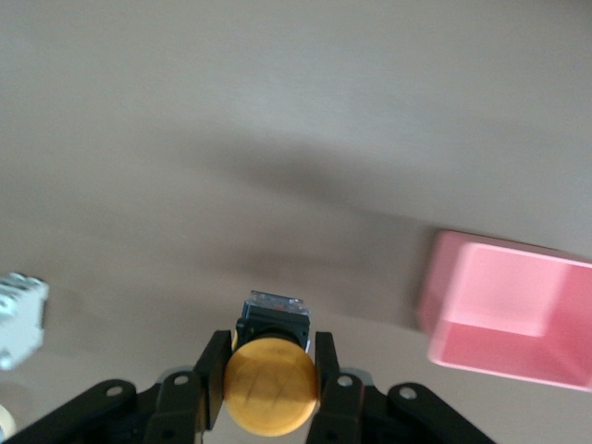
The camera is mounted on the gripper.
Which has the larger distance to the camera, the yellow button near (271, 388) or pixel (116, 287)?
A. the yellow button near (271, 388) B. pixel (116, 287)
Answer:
B
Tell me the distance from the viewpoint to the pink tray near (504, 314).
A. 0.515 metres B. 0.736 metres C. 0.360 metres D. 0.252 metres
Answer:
C
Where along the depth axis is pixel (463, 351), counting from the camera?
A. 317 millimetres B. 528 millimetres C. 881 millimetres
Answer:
A
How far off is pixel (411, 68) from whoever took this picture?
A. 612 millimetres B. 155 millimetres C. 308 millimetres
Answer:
C
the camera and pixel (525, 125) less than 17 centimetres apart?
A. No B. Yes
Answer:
A
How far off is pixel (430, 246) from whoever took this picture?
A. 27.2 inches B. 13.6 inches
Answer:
B
